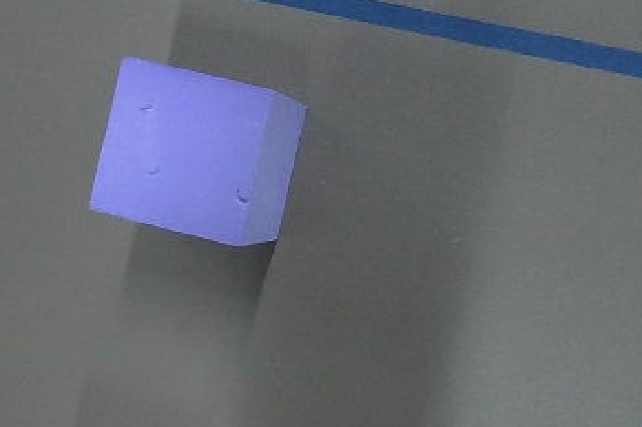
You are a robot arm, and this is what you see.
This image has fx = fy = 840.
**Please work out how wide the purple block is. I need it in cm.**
Somewhere near 8 centimetres.

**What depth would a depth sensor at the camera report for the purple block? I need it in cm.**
Around 31 centimetres.

